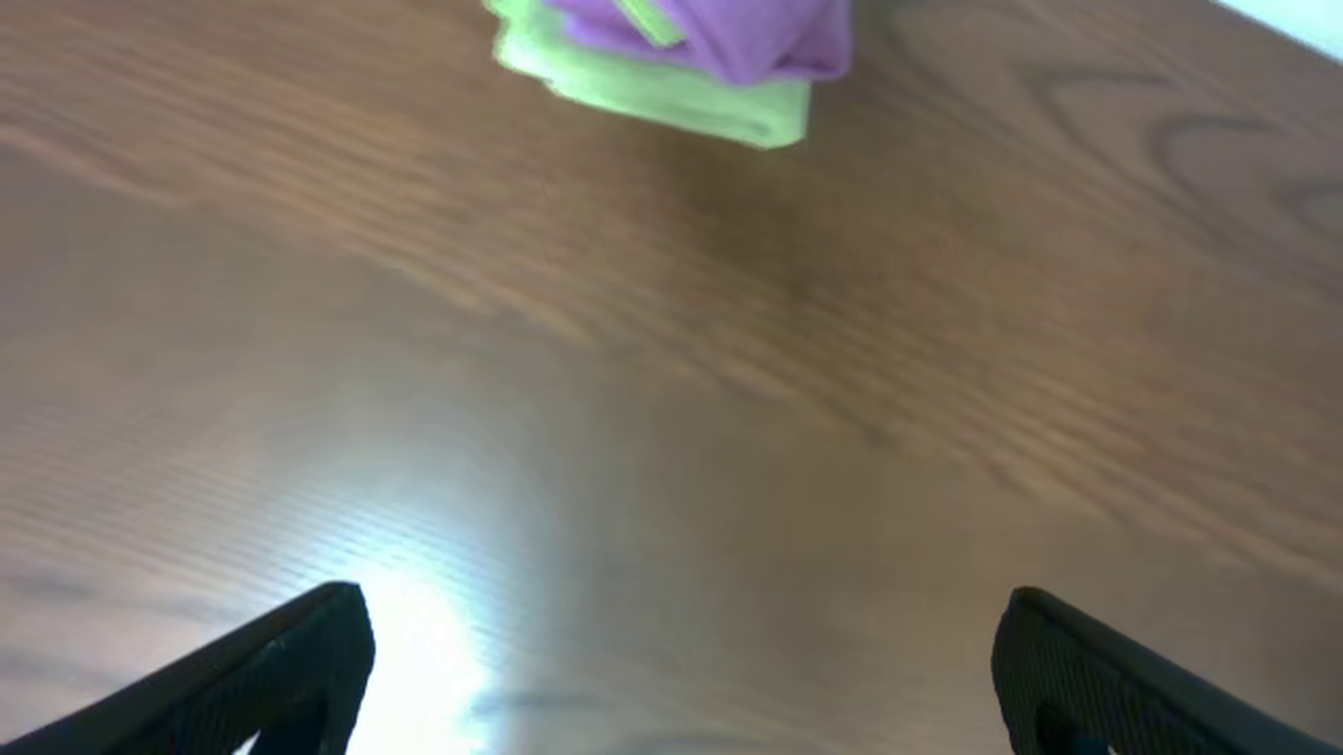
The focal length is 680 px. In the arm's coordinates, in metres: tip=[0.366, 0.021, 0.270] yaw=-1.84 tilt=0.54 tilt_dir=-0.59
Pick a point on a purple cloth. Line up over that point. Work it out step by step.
Purple cloth: at (758, 40)
Where the gripper would land: (577, 464)
Offset right in the image ≈ 0.072 m
Offset up in the image ≈ 0.197 m
Image right, in the arm's axes = (cos(yaw), sin(yaw)) = (cos(-1.84), sin(-1.84)) = (-0.266, -0.964)
Image up, in the arm's axes = (-sin(yaw), cos(yaw)) = (0.964, -0.266)
Move = offset right × image right + offset up × image up = 0.072 × (-0.266, -0.964) + 0.197 × (0.964, -0.266) = (0.171, -0.122) m
New position = tip + move = (0.366, 0.021) + (0.171, -0.122) = (0.537, -0.101) m
Length of the move = √(0.171² + (-0.122)²) = 0.210 m
Lined up to begin with (within 0.02 m)? 0.210 ≥ 0.02, so no
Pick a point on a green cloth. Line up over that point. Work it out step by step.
Green cloth: at (668, 95)
Where the gripper would land: (577, 464)
Offset right in the image ≈ 0.041 m
Offset up in the image ≈ 0.194 m
Image right, in the arm's axes = (cos(yaw), sin(yaw)) = (cos(-1.84), sin(-1.84)) = (-0.266, -0.964)
Image up, in the arm's axes = (-sin(yaw), cos(yaw)) = (0.964, -0.266)
Move = offset right × image right + offset up × image up = 0.041 × (-0.266, -0.964) + 0.194 × (0.964, -0.266) = (0.176, -0.091) m
New position = tip + move = (0.366, 0.021) + (0.176, -0.091) = (0.542, -0.070) m
Length of the move = √(0.176² + (-0.091)²) = 0.198 m
Lined up to begin with (within 0.02 m)? 0.198 ≥ 0.02, so no
